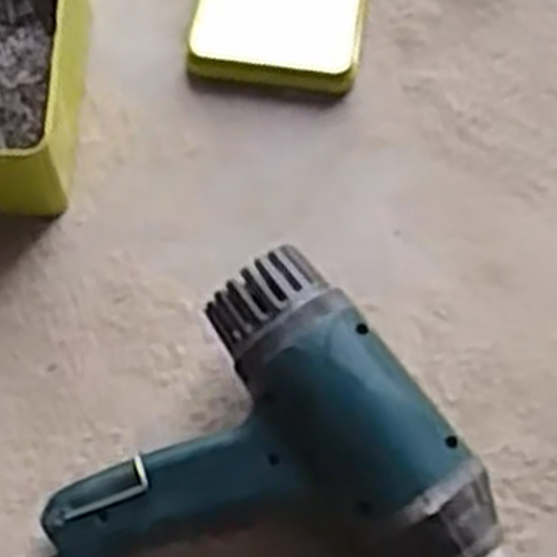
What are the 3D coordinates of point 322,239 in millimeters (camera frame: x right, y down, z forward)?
(21, -19, 595)

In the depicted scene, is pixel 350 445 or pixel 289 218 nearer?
pixel 350 445

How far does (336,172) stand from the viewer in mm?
611

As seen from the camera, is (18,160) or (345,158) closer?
(18,160)

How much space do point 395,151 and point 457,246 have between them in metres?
0.060

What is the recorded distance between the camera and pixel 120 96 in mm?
626

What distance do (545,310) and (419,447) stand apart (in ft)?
0.414

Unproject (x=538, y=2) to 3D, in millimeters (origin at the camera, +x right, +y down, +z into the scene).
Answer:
(139, -148, 660)

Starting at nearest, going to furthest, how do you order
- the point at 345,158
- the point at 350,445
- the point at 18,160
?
the point at 350,445, the point at 18,160, the point at 345,158

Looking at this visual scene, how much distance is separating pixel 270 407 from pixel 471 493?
8.7cm

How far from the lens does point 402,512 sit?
48.1 centimetres

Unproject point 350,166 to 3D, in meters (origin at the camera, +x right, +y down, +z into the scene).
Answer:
(0.036, -0.056, 0.613)

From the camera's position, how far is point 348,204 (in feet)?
1.978

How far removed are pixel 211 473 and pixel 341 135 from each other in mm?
200

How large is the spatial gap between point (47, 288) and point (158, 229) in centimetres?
6.1

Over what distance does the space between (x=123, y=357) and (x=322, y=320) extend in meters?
0.115

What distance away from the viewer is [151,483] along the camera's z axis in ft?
1.655

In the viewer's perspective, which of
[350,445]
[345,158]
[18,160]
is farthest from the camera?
[345,158]

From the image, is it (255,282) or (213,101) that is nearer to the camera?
(255,282)

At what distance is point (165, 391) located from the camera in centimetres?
56.4

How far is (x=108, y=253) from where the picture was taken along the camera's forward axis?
593 mm

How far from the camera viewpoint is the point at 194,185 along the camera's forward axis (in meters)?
0.608

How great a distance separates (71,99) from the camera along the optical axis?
60.3cm
